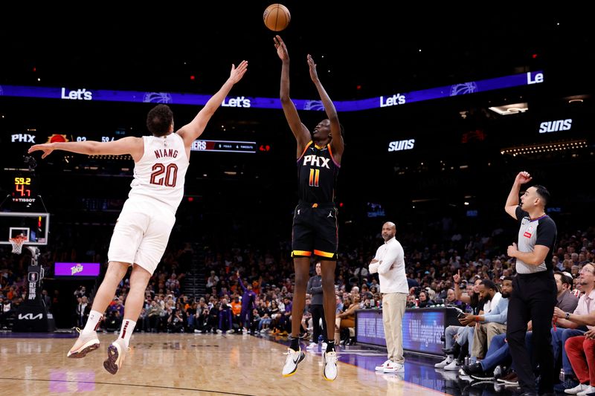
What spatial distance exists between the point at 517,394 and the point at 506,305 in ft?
6.14

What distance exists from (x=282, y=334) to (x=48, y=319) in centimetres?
782

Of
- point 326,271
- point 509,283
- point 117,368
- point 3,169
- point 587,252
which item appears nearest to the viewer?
point 117,368

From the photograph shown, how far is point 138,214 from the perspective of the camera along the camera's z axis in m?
4.70

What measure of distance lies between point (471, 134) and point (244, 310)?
45.1 ft

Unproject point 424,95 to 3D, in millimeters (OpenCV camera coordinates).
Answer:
(6278, -5081, 29094)

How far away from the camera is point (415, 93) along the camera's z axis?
96.3 feet

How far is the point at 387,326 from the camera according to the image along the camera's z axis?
29.3 feet

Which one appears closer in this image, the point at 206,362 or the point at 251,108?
the point at 206,362

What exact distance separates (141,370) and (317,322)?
242 inches

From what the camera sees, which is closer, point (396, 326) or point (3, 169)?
point (396, 326)

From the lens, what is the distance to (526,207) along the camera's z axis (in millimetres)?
6238

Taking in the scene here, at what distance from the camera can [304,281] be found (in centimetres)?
580

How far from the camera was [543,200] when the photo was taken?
6152mm

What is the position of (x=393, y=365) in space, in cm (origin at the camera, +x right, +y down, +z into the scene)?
(136, 236, 830)

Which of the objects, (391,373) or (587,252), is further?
(587,252)

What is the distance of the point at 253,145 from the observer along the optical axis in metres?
31.6

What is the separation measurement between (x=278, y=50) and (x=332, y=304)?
259cm

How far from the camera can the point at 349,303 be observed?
15773 mm

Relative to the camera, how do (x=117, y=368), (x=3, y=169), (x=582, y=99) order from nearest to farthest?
(x=117, y=368) < (x=582, y=99) < (x=3, y=169)

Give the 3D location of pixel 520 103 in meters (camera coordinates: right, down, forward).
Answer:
(10.30, -4.37, 27.17)

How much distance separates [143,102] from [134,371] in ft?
79.6

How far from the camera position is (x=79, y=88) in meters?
29.7
